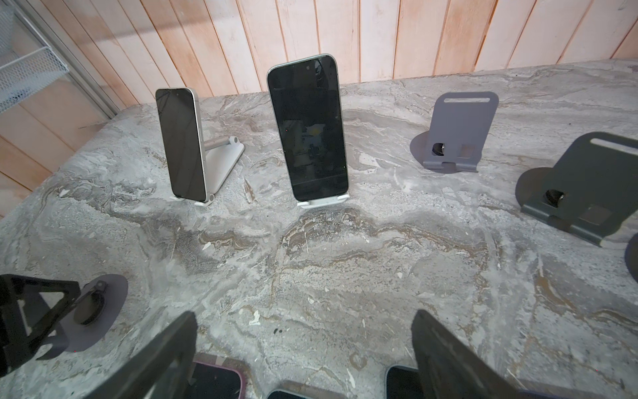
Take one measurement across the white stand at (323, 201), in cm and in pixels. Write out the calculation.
True size ≈ 6.6 cm
Edge pixels: (298, 206), (349, 197)
Apparent size = √((349 - 298)² + (206 - 197)²) = 52 px
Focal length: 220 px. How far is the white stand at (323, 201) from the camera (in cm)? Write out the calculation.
Depth = focal length × true size / apparent size = 220 × 6.6 / 52 = 27.9 cm
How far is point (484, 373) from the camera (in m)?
0.063
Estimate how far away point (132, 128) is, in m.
0.556
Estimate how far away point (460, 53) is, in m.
0.396
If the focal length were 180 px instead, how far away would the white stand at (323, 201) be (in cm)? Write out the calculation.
Depth = focal length × true size / apparent size = 180 × 6.6 / 52 = 22.8 cm
